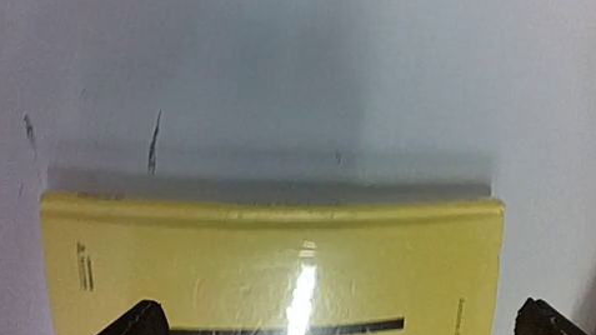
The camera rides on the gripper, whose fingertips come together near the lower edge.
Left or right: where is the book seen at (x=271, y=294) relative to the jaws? left
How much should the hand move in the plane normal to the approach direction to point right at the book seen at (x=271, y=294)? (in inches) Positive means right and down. (-1.3, 2.3)
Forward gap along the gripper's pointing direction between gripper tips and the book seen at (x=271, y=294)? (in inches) 2.3
